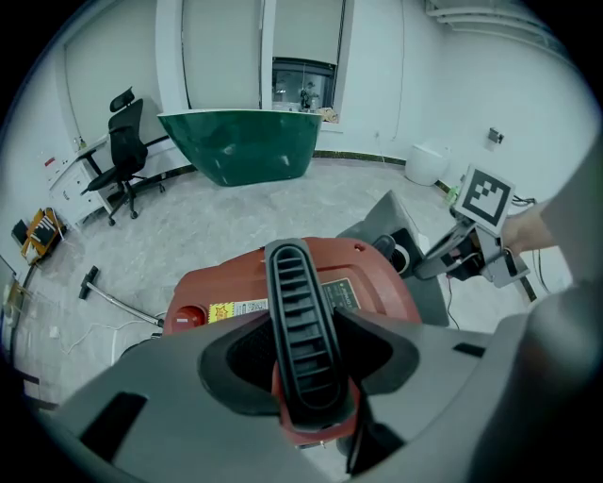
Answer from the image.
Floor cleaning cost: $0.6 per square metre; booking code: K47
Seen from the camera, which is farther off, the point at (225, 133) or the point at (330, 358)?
Farther: the point at (225, 133)
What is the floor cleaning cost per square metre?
$0.6
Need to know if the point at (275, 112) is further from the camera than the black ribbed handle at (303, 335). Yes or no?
yes
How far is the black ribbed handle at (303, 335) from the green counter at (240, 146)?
They're about 108cm apart.
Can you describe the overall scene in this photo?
A wide fisheye view shows a bright room with white walls and a pale floor, with furniture and other items placed along the walls. A red machine with a black ribbed part above it fills the middle of the foreground. On the right, a person's arm reaches in next to a device carrying a black-and-white marker.
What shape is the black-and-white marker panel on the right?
The marker panel is square.
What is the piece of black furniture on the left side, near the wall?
An office chair
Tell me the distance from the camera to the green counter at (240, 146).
Its depth is about 80cm.
